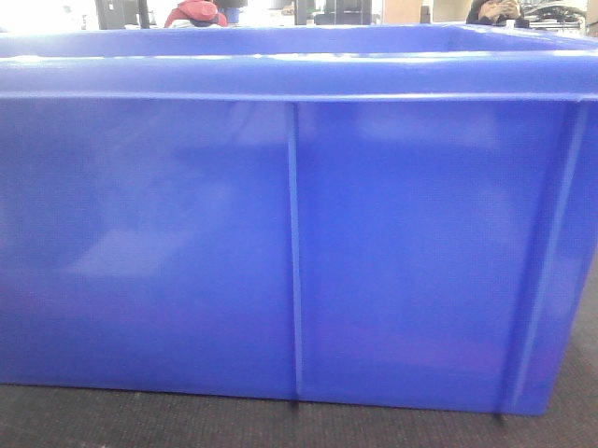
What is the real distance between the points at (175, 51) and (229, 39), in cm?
6.1
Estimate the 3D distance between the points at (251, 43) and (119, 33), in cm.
14.3
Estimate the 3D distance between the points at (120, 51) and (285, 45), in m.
0.179
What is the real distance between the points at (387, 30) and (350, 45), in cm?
3.9
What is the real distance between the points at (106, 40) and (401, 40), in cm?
31.1
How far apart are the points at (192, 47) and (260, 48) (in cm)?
7.2
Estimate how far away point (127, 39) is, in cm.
49.0
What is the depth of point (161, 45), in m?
0.490
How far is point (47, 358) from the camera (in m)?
0.242
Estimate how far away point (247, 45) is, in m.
0.481
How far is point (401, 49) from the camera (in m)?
0.467
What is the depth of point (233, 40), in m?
0.481
